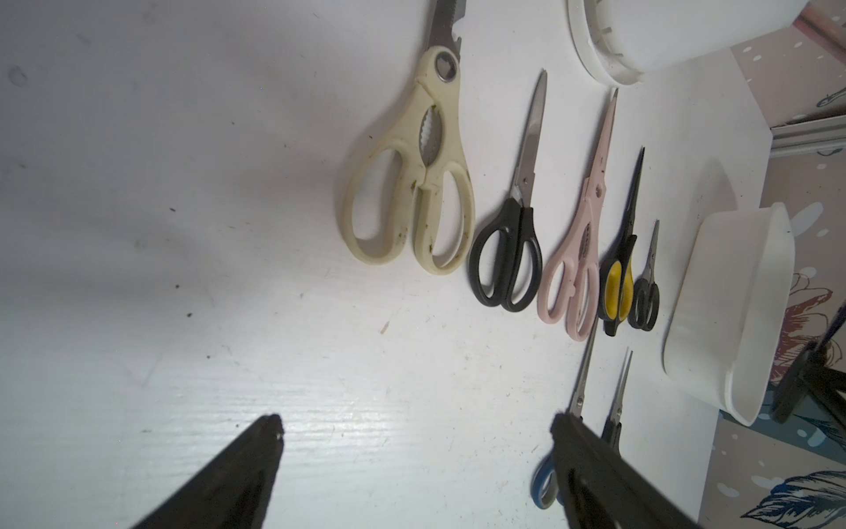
How far must the arm move sideways so the gripper is aligned with the black-handled scissors located at x=647, y=294?
25.6 cm right or so.
Align with the pink scissors located at x=577, y=254: left or right?
Hmm, right.
For the next grasp on the cream scissors located at x=439, y=76, shift left or shift right?
I'd say right.
distance from camera to the pink scissors located at x=577, y=254?
Maybe 25.3 cm.
